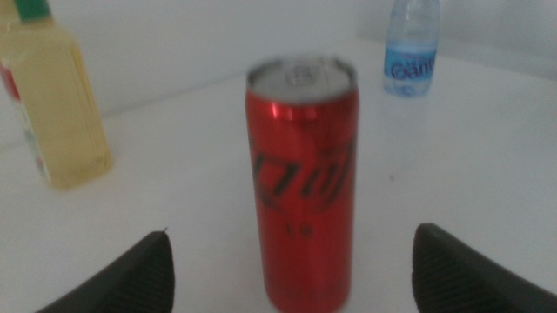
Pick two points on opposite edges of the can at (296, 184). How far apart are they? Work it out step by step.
Real span ≈ 5.2 cm
Endpoints: (254, 184), (353, 184)
Span in pixels = 353 − 254 = 99 px
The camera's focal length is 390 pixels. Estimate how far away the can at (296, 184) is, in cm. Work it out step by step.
Distance from the camera = focal length × real span ÷ span in pixels = 390 × 5.2 ÷ 99 = 20.5 cm
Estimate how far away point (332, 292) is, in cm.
23.6
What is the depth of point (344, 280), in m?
0.244
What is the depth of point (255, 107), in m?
0.180
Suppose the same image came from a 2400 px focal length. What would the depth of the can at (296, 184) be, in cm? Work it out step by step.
Distance from the camera = focal length × real span ÷ span in pixels = 2400 × 5.2 ÷ 99 = 126.1 cm
